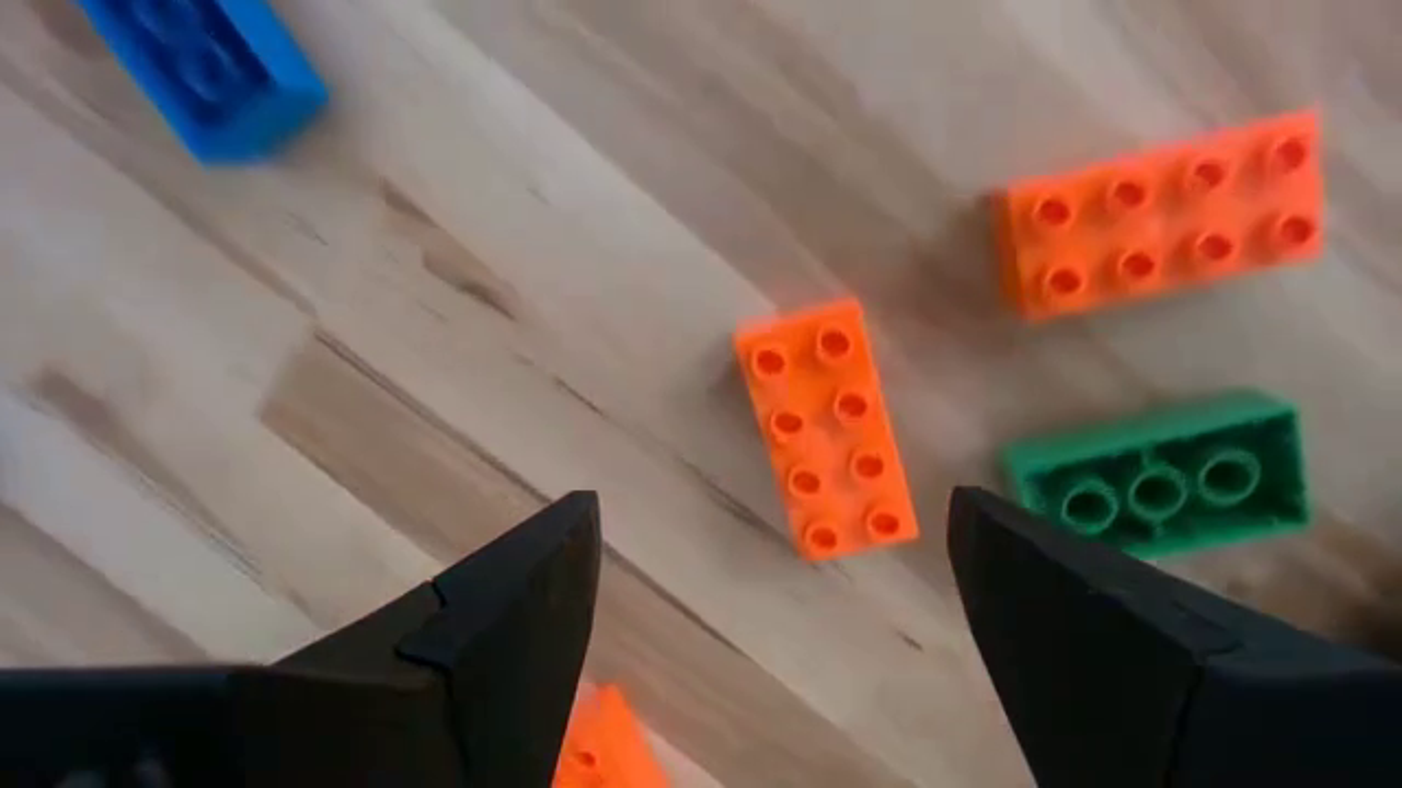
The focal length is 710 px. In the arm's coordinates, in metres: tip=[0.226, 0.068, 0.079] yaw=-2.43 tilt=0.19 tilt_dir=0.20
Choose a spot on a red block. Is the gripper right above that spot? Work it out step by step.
Red block: at (826, 438)
Going straight down, the gripper lands at: (805, 399)
Gap right in the picture ≈ 0.006 m
Gap up in the picture ≈ -0.010 m
Picture right, in the arm's axes = (cos(yaw), sin(yaw)) = (cos(-2.43), sin(-2.43)) = (-0.757, -0.653)
Picture up, in the arm's axes = (-sin(yaw), cos(yaw)) = (0.653, -0.757)
Move = gap right × picture right + gap up × picture up = 0.006 × (-0.757, -0.653) + (-0.010) × (0.653, -0.757) = (-0.011, 0.004) m
New position = tip + move = (0.226, 0.068) + (-0.011, 0.004) = (0.215, 0.072) m
Distance to move = √((-0.011)² + 0.004²) = 0.012 m
Lined up (within 0.02 m)? 0.012 < 0.02, so yes
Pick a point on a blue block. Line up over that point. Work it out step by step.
Blue block: at (209, 79)
Going straight down, the gripper lands at: (805, 399)
Gap right in the picture ≈ -0.151 m
Gap up in the picture ≈ 0.077 m
Picture right, in the arm's axes = (cos(yaw), sin(yaw)) = (cos(-2.43), sin(-2.43)) = (-0.757, -0.653)
Picture up, in the arm's axes = (-sin(yaw), cos(yaw)) = (0.653, -0.757)
Move = gap right × picture right + gap up × picture up = -0.151 × (-0.757, -0.653) + 0.077 × (0.653, -0.757) = (0.165, 0.040) m
New position = tip + move = (0.226, 0.068) + (0.165, 0.040) = (0.391, 0.108) m
Distance to move = √(0.165² + 0.040²) = 0.170 m
Lined up before the move (within 0.02 m)? 0.170 ≥ 0.02, so no
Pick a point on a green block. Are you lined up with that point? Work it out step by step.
Green block: at (1157, 465)
Going straight down, the gripper lands at: (805, 399)
Gap right in the picture ≈ 0.084 m
Gap up in the picture ≈ -0.013 m
Picture right, in the arm's axes = (cos(yaw), sin(yaw)) = (cos(-2.43), sin(-2.43)) = (-0.757, -0.653)
Picture up, in the arm's axes = (-sin(yaw), cos(yaw)) = (0.653, -0.757)
Move = gap right × picture right + gap up × picture up = 0.084 × (-0.757, -0.653) + (-0.013) × (0.653, -0.757) = (-0.072, -0.045) m
New position = tip + move = (0.226, 0.068) + (-0.072, -0.045) = (0.154, 0.023) m
Distance to move = √((-0.072)² + (-0.045)²) = 0.085 m
Lined up (within 0.02 m)? 0.085 ≥ 0.02, so no
